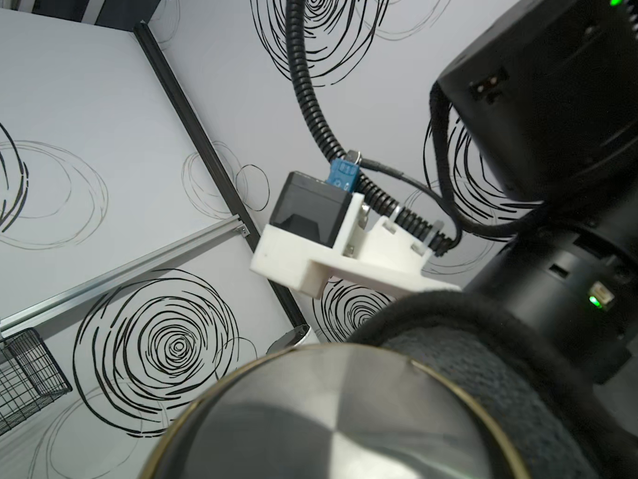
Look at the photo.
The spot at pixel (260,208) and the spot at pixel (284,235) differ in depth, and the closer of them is the spot at pixel (284,235).
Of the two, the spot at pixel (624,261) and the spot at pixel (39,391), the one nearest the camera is the spot at pixel (624,261).
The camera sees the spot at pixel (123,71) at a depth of 0.80 metres.
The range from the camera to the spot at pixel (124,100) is 0.77 metres.
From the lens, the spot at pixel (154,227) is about 0.72 metres away.
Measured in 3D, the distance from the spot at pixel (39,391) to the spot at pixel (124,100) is 0.59 metres.
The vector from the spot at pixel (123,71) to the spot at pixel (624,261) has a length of 0.99 metres.
